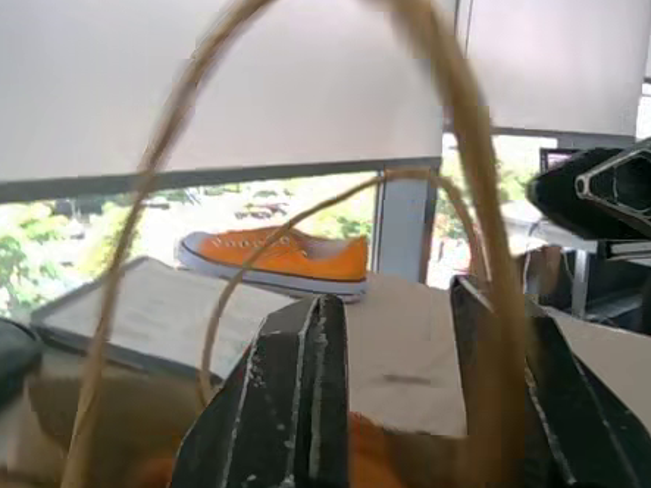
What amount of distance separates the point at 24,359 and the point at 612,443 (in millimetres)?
505

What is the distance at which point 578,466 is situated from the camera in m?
0.060

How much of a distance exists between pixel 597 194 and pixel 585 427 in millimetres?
80

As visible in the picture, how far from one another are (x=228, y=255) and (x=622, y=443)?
0.711m

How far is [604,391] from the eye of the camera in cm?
6.8

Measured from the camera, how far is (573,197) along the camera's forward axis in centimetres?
13.5

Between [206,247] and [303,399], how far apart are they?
2.357ft

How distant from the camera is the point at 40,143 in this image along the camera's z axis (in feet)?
2.524

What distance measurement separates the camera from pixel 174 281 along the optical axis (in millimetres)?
635

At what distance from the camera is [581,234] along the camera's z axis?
145 mm

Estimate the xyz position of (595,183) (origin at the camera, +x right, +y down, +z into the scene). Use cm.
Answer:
(6.1, -1.4, 13.0)

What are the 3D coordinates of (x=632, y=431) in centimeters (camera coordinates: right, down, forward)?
(3.5, 2.1, 6.4)

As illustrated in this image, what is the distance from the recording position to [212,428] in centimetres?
6.6

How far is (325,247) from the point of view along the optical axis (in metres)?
0.752

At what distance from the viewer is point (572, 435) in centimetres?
6.2

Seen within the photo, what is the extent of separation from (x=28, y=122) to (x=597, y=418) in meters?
0.818

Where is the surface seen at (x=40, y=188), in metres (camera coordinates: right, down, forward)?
(-0.371, -0.071, 0.771)

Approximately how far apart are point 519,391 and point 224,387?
0.117ft
